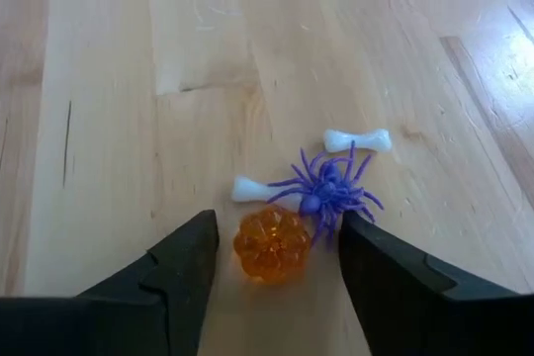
[request] Break down the path from the hand to the white bone at (374, 141) into its three gripper-frame parts. No need to be exact.
[reply] Right 0.03 meters, then up 0.03 meters, then forward 0.01 meters.
[request] How close are the fingertips to the purple spider, distance-wise? No need to be exact.
[reply] Around 0.02 meters.
